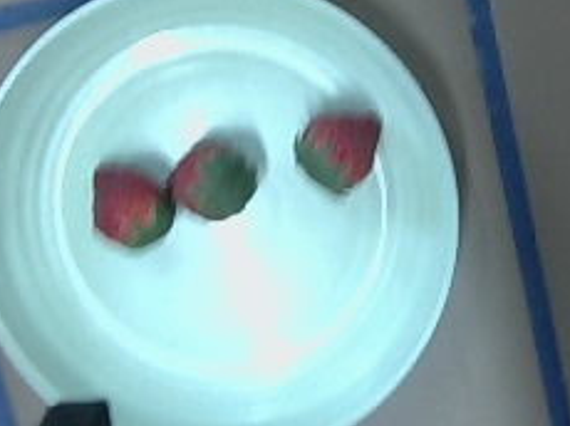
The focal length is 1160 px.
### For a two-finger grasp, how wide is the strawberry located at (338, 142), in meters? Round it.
0.03 m

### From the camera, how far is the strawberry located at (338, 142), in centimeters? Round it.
45 cm

